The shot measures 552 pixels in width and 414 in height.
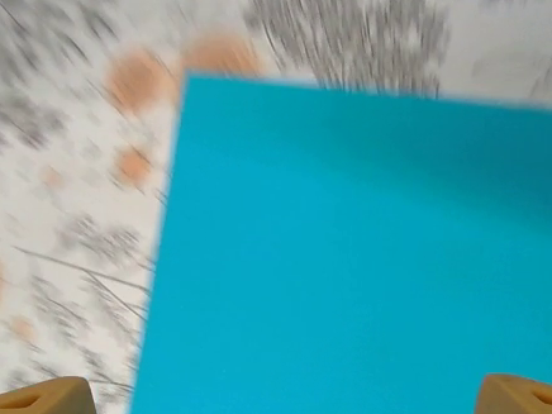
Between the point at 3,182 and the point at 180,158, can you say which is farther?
the point at 3,182

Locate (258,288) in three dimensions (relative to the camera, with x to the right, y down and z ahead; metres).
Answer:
(-0.007, 0.032, 0.197)

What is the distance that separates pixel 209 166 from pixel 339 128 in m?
0.06

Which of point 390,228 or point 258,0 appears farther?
point 258,0

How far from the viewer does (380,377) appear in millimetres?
176

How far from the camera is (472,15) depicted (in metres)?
0.17

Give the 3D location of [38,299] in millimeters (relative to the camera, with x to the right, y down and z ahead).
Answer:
(-116, 45, 244)

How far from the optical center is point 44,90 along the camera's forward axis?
0.25 m

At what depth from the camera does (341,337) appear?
18.3 cm

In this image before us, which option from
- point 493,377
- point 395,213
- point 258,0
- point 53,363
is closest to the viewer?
point 493,377

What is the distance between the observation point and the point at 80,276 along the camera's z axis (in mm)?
234

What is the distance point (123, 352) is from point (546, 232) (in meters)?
0.18

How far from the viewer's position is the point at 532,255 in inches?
6.29

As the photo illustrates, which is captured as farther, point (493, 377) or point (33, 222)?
point (33, 222)

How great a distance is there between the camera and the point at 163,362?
213 millimetres

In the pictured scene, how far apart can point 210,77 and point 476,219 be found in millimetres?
119

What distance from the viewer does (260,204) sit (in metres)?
0.20

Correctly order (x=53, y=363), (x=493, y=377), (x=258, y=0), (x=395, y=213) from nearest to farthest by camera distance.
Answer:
(x=493, y=377) → (x=395, y=213) → (x=258, y=0) → (x=53, y=363)

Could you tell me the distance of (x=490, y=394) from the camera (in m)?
0.09

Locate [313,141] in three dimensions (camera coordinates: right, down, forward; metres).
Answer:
(0.014, -0.025, 0.191)

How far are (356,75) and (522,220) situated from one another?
3.05 inches

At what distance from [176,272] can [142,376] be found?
0.162 feet

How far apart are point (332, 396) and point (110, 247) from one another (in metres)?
0.12
